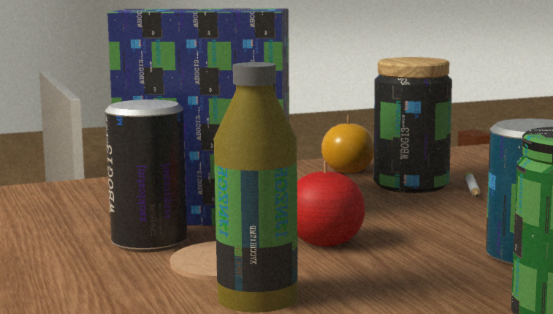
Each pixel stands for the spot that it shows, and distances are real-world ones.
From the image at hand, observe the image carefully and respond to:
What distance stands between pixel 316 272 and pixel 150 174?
162mm

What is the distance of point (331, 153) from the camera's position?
42.54 inches

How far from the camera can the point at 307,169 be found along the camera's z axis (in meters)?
1.124

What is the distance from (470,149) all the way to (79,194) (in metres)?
0.506

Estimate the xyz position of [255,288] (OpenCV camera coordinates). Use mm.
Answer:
(-15, 92, 671)

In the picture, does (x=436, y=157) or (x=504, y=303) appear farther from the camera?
(x=436, y=157)

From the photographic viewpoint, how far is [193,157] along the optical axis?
34.65 inches

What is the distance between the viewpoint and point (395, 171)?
3.289 feet

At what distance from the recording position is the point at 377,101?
1010 mm

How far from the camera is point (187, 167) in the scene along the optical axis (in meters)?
0.883

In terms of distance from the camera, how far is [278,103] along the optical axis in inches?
26.36

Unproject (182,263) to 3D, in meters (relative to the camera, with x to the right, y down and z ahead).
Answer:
(-0.075, 0.085, 0.772)

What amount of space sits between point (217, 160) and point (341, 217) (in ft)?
0.542

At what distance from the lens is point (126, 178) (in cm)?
80.0

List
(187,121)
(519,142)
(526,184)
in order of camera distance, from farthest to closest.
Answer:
1. (187,121)
2. (519,142)
3. (526,184)

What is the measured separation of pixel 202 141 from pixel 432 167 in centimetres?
26.1

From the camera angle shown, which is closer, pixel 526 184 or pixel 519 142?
pixel 526 184
